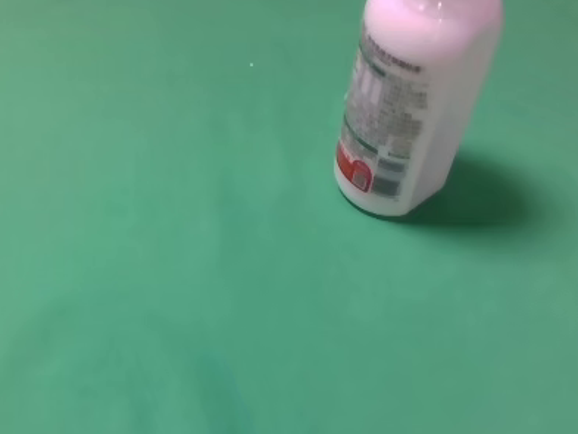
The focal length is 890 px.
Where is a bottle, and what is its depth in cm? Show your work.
Location: (415, 96)
Edges: (350, 77), (475, 101)
Size in the image = √((475 − 350)² + (101 − 77)²) = 127 px
Real size ≈ 5.6 cm
Depth = focal length × real size ÷ size in the image = 890 × 5.6 ÷ 127 = 39.2 cm
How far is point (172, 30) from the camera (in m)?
0.522
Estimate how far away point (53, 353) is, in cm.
40.2
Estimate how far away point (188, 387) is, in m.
0.396
